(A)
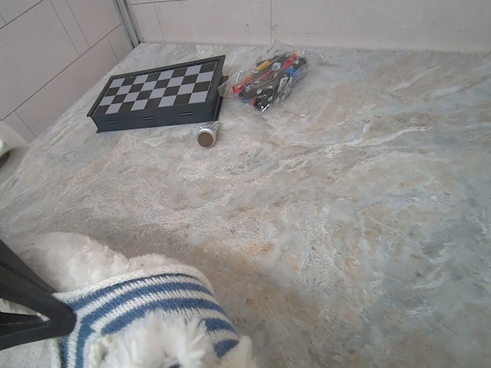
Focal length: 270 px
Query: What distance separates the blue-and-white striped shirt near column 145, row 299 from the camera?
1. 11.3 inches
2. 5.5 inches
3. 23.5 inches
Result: 2. 5.5 inches
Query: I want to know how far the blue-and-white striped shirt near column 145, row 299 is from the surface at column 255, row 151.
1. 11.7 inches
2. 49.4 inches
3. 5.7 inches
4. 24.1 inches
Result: 1. 11.7 inches
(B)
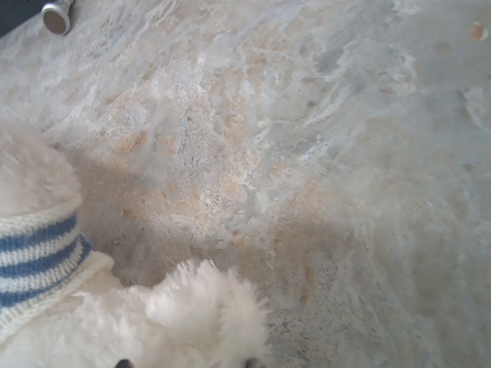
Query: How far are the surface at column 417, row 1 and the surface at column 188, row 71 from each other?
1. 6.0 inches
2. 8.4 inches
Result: 1. 6.0 inches
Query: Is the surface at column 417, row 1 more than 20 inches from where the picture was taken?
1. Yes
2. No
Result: 2. No
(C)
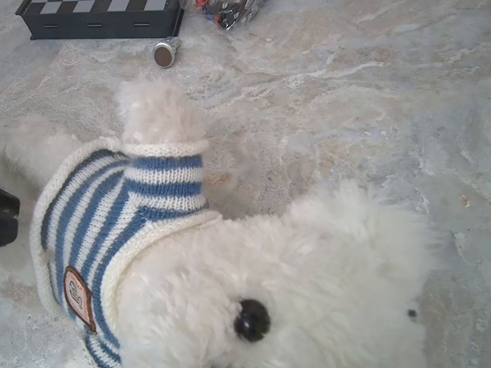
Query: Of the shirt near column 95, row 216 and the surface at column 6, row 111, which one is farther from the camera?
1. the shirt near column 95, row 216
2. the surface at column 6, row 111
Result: 2. the surface at column 6, row 111
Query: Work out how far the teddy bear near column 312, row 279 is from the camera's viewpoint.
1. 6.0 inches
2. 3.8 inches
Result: 2. 3.8 inches
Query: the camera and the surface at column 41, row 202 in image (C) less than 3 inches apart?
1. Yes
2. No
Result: 2. No
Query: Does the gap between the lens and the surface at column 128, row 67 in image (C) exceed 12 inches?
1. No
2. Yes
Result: 2. Yes
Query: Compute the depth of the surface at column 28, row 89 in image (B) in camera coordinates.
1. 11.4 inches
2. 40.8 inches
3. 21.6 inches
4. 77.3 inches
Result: 1. 11.4 inches
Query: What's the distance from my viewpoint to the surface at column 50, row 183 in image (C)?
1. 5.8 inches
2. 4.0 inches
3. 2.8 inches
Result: 1. 5.8 inches
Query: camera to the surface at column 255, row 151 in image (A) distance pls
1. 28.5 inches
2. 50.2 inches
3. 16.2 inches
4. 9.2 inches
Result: 3. 16.2 inches
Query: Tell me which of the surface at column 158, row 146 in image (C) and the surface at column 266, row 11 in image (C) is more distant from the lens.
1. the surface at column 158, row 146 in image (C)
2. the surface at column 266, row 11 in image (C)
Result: 2. the surface at column 266, row 11 in image (C)
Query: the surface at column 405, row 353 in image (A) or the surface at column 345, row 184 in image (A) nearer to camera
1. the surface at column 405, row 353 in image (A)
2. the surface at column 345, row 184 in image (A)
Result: 1. the surface at column 405, row 353 in image (A)
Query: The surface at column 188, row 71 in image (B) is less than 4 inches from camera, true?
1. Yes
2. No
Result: 2. No
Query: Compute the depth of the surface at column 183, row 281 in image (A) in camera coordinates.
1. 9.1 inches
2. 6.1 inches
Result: 2. 6.1 inches
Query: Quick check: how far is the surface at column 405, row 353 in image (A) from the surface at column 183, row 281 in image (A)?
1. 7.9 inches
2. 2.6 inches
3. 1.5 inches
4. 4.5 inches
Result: 1. 7.9 inches
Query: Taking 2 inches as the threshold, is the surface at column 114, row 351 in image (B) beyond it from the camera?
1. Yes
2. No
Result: 1. Yes
